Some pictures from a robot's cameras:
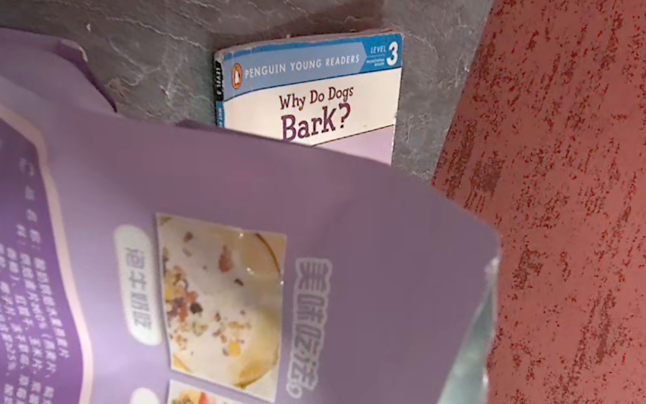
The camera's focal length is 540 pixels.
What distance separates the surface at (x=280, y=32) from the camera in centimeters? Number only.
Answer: 33.1
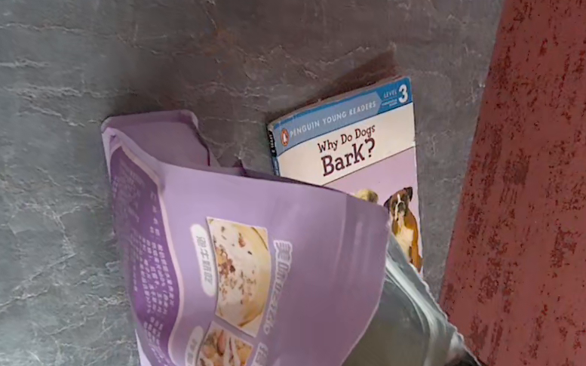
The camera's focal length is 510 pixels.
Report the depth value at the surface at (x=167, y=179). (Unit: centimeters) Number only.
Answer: 21.9
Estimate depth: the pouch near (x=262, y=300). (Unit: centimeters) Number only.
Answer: 18.5
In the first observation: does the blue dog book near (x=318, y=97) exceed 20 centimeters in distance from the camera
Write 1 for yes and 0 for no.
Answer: 1
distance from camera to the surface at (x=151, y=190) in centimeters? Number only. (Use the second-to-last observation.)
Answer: 11.9
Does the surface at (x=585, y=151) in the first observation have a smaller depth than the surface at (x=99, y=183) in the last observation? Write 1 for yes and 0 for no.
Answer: 0
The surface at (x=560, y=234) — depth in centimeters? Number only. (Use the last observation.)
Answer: 56.6
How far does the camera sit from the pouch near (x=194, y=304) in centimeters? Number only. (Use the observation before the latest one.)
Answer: 11.4
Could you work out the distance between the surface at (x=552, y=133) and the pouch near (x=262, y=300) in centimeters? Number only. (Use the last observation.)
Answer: 52.4
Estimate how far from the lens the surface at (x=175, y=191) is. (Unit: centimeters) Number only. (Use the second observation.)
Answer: 21.5
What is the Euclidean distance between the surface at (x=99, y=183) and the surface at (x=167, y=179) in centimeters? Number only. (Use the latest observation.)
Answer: 12.2
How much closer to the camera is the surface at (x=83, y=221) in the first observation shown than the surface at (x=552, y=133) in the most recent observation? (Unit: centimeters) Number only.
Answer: 46.2
